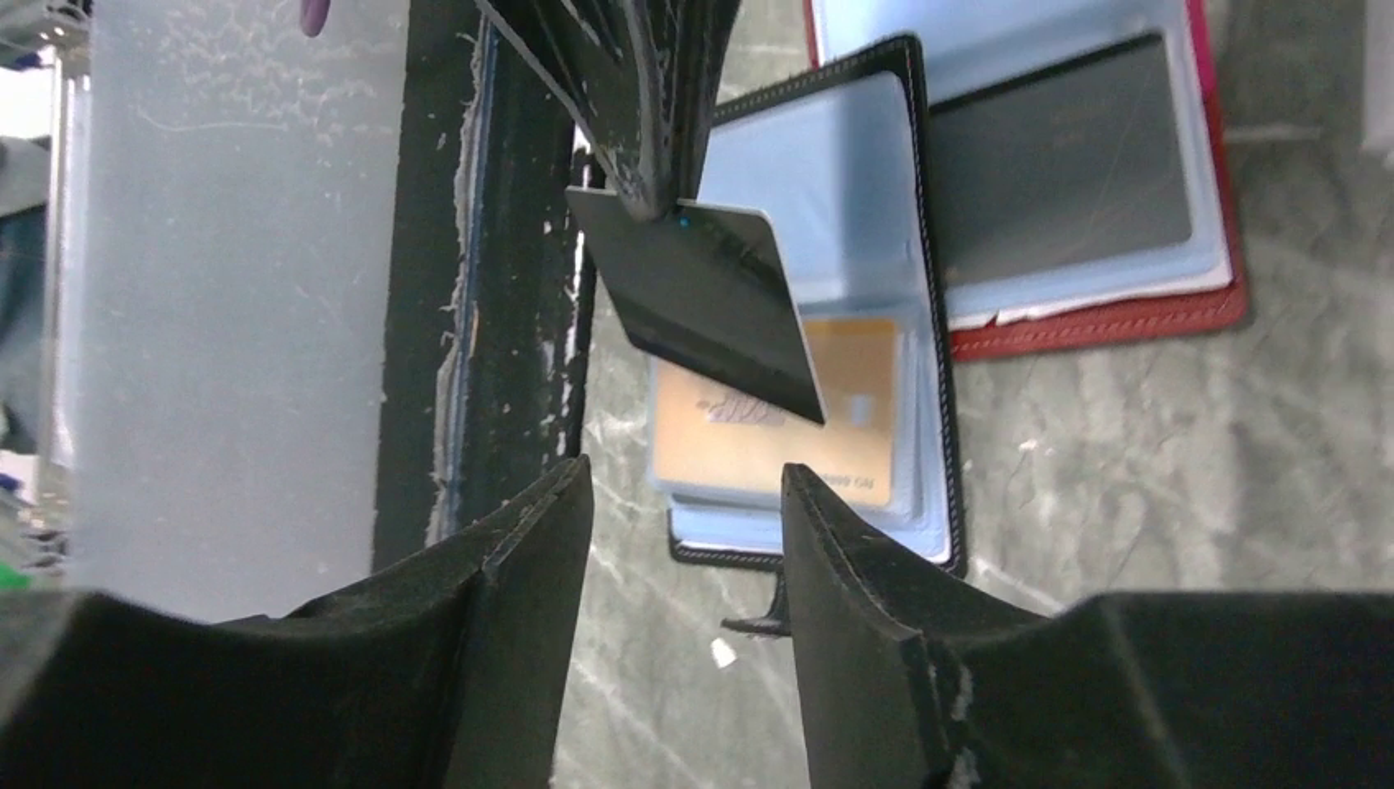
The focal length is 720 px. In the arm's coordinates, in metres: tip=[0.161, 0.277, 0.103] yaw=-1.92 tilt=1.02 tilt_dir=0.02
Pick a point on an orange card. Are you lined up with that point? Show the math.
Orange card: pixel (822, 444)
Going straight down, the gripper lands at: (839, 460)
Offset right in the picture ≈ 0.000 m
Offset up in the picture ≈ 0.005 m
Picture right, in the arm's axes = (cos(yaw), sin(yaw)) = (cos(-1.92), sin(-1.92)) = (-0.342, -0.940)
Picture up, in the arm's axes = (-sin(yaw), cos(yaw)) = (0.940, -0.342)
Move = offset right × picture right + offset up × picture up = 0.000 × (-0.342, -0.940) + 0.005 × (0.940, -0.342) = (0.005, -0.002) m
Goal = tip + move = (0.161, 0.277) + (0.005, -0.002) = (0.166, 0.275) m
Distance to move = √(0.005² + (-0.002)²) = 0.005 m
Lined up (within 0.02 m)? 0.005 < 0.02, so yes
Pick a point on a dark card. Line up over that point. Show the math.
Dark card: pixel (707, 304)
Going straight down, the gripper lands at: (839, 460)
Offset right in the picture ≈ 0.000 m
Offset up in the picture ≈ 0.038 m
Picture right, in the arm's axes = (cos(yaw), sin(yaw)) = (cos(-1.92), sin(-1.92)) = (-0.342, -0.940)
Picture up, in the arm's axes = (-sin(yaw), cos(yaw)) = (0.940, -0.342)
Move = offset right × picture right + offset up × picture up = 0.000 × (-0.342, -0.940) + 0.038 × (0.940, -0.342) = (0.036, -0.013) m
Goal = tip + move = (0.161, 0.277) + (0.036, -0.013) = (0.197, 0.264) m
Distance to move = √(0.036² + (-0.013)²) = 0.038 m
Lined up before moving (within 0.02 m)? 0.038 ≥ 0.02, so no
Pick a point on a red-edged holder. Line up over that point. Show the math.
Red-edged holder: pixel (1102, 304)
Going straight down, the gripper lands at: (839, 460)
Offset right in the picture ≈ 0.075 m
Offset up in the picture ≈ 0.042 m
Picture right, in the arm's axes = (cos(yaw), sin(yaw)) = (cos(-1.92), sin(-1.92)) = (-0.342, -0.940)
Picture up, in the arm's axes = (-sin(yaw), cos(yaw)) = (0.940, -0.342)
Move = offset right × picture right + offset up × picture up = 0.075 × (-0.342, -0.940) + 0.042 × (0.940, -0.342) = (0.014, -0.085) m
Goal = tip + move = (0.161, 0.277) + (0.014, -0.085) = (0.175, 0.192) m
Distance to move = √(0.014² + (-0.085)²) = 0.086 m
Lined up before moving (within 0.02 m)? 0.086 ≥ 0.02, so no
